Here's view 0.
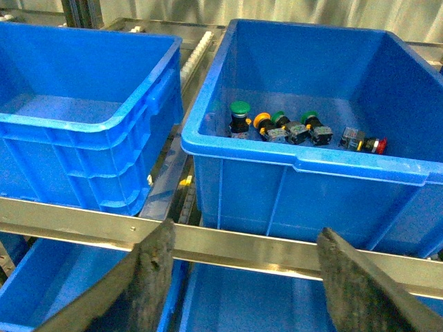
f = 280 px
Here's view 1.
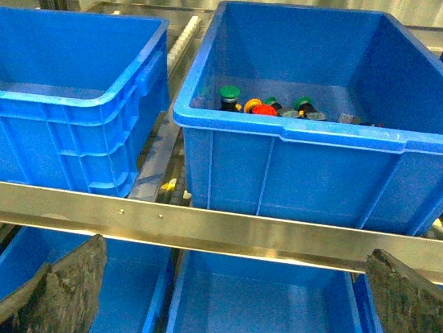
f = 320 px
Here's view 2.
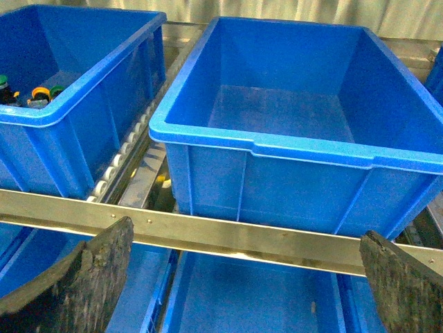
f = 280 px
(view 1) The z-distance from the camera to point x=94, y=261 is 8.7 centimetres.
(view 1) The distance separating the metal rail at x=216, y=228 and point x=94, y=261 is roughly 31.6 centimetres.
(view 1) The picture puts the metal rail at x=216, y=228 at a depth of 39.8 centimetres.
